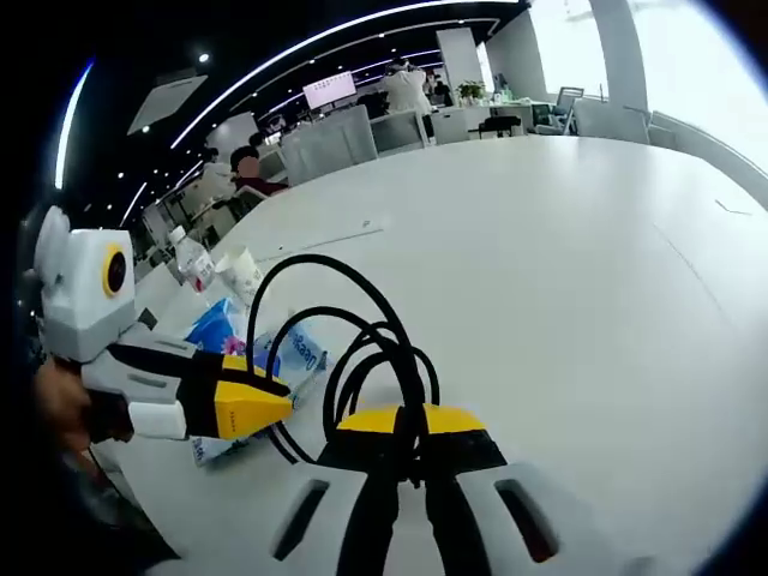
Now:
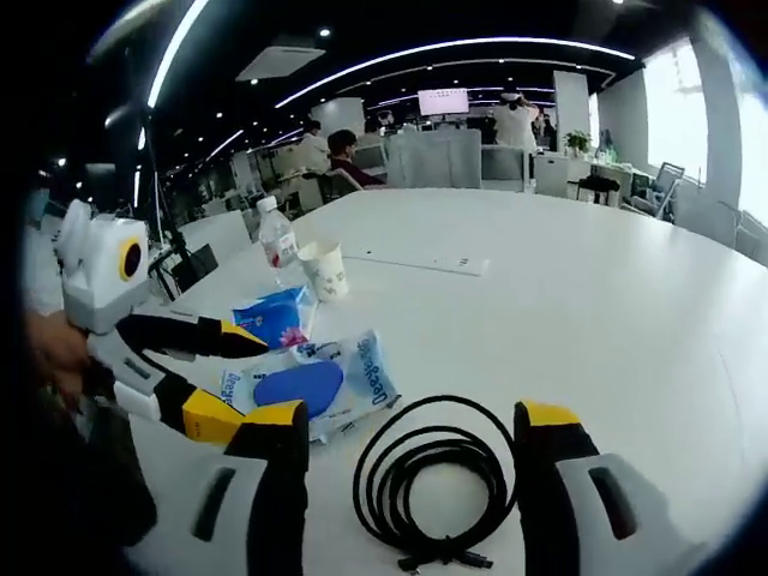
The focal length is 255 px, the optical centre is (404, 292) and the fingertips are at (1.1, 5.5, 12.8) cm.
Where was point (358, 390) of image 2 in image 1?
[293, 365]
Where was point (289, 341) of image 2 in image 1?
[230, 350]
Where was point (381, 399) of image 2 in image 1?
[312, 362]
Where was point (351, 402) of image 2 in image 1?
[290, 378]
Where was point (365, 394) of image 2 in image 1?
[299, 365]
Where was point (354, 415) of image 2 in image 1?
[295, 388]
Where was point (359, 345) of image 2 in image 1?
[284, 325]
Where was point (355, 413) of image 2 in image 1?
[295, 385]
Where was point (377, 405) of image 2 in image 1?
[311, 369]
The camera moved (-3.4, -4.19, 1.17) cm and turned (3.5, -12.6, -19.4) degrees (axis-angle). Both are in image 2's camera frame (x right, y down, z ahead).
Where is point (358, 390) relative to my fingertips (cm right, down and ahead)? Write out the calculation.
Match in image 1: (293, 365)
Lens distortion: too large to triangulate
Depth ≈ 23.2 cm
Right of the camera ≈ -4.5 cm
Down from the camera ≈ 9.5 cm
From the fingertips = (right, down, depth) − fingertips = (-4.5, 9.5, 23.2) − (1.1, 5.5, 12.8) = (-5.6, 4.0, 10.4) cm
Would closing now pinch that exact spot? no
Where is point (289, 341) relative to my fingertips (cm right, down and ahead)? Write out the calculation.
Match in image 1: (230, 350)
Lens distortion: too large to triangulate
Depth ≈ 32.2 cm
Right of the camera ≈ -15.8 cm
Down from the camera ≈ 6.7 cm
From the fingertips = (right, down, depth) − fingertips = (-15.8, 6.7, 32.2) − (1.1, 5.5, 12.8) = (-16.9, 1.2, 19.4) cm
Would closing now pinch that exact spot? no
